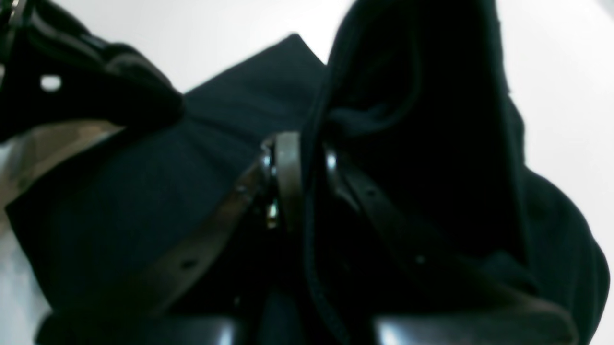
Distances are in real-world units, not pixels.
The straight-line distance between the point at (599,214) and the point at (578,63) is 12.4cm.
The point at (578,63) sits 20.3cm from the camera.
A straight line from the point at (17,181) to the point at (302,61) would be 21.9cm long.
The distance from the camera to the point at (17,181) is 17.9cm.
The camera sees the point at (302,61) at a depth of 20.2cm.
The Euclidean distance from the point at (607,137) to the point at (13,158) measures 42.2cm.
